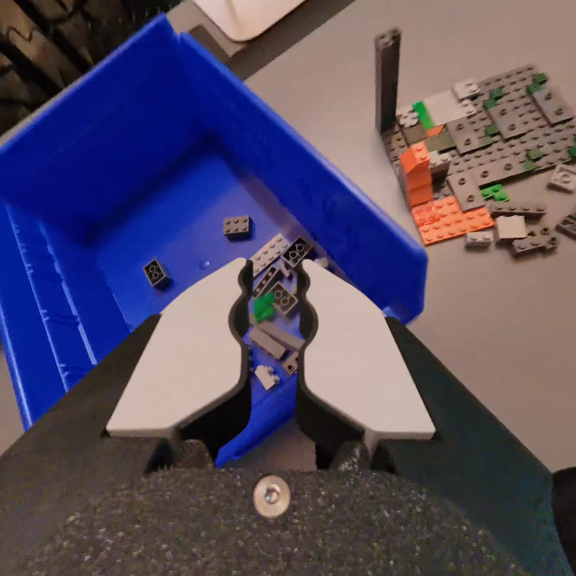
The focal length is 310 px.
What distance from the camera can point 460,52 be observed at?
11.07 inches

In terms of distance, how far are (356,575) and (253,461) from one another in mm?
206

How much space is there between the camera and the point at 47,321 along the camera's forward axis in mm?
210

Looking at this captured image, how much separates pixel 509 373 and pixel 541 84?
0.754ft

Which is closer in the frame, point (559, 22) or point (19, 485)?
point (19, 485)

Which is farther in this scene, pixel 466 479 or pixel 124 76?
pixel 124 76

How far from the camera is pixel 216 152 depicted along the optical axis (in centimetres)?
31.7

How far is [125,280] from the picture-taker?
29.6 cm

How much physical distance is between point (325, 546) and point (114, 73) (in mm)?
327

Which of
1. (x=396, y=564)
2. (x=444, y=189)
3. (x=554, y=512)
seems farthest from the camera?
(x=444, y=189)

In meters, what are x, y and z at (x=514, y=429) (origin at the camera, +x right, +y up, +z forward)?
(0.138, -0.087, 0.195)

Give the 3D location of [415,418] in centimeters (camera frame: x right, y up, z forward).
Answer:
(2.7, -2.8, 6.7)

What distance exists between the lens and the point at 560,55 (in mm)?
257

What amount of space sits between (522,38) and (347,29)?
160 mm

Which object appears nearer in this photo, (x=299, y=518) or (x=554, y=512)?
(x=299, y=518)

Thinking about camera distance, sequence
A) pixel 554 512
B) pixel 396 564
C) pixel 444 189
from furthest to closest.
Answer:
pixel 444 189, pixel 554 512, pixel 396 564

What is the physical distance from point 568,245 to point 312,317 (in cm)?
22.4

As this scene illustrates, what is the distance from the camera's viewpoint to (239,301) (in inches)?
3.89

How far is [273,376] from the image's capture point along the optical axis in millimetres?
223

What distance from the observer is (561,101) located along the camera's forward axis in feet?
0.79

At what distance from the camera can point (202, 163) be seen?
31.7cm

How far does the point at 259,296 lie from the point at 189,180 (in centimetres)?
15.8

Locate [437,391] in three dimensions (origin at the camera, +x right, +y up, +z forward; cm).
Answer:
(3.5, -2.4, 7.3)
